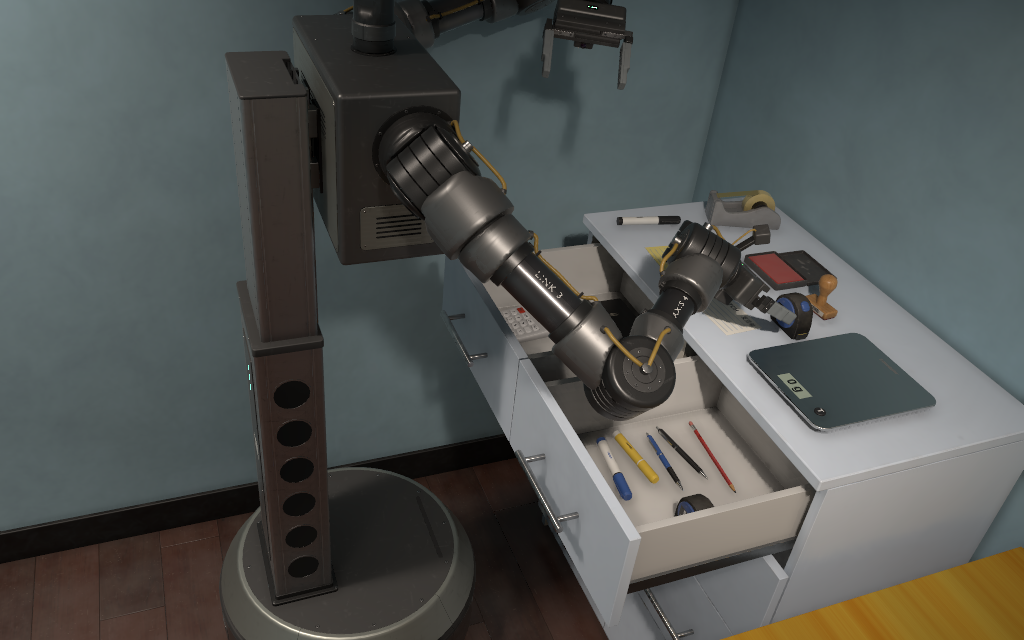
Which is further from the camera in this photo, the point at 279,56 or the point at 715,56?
the point at 715,56

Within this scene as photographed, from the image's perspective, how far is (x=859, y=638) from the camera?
1.261m

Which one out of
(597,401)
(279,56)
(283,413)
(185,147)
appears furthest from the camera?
(185,147)

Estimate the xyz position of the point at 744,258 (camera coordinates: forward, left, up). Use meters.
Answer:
(1.720, -0.457, 0.121)

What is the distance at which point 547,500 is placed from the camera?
51.62 inches

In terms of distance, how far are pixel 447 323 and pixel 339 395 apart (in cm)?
65.5

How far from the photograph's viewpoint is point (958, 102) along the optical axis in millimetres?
1470

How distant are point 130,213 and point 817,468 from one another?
4.467ft

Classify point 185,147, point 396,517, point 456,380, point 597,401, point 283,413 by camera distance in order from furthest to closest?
point 456,380 > point 396,517 > point 185,147 > point 283,413 > point 597,401

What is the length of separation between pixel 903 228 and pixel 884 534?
1.876 ft

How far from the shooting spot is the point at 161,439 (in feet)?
6.837

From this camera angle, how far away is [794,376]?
140.2 cm

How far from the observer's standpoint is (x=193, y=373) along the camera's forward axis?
2.011 meters

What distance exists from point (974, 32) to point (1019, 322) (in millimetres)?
477

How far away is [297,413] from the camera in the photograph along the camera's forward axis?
60.41 inches

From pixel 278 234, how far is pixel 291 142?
152mm

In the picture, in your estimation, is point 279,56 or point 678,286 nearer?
point 678,286

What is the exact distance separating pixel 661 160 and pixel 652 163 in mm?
25

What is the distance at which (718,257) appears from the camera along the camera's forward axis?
1245 millimetres

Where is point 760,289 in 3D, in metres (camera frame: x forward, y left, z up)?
(1.382, -0.392, 0.048)

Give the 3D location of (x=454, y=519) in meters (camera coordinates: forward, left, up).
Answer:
(2.049, 0.135, -0.467)

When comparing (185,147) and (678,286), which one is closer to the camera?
(678,286)

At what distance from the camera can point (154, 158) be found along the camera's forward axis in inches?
66.88
